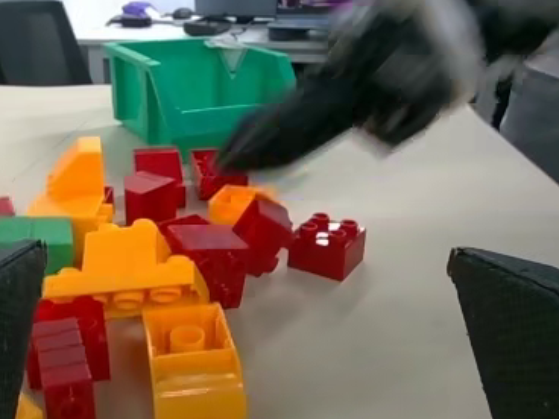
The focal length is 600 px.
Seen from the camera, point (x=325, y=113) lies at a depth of 26.9cm.
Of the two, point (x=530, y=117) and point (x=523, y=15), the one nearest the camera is point (x=523, y=15).
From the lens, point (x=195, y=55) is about 61.1cm away.
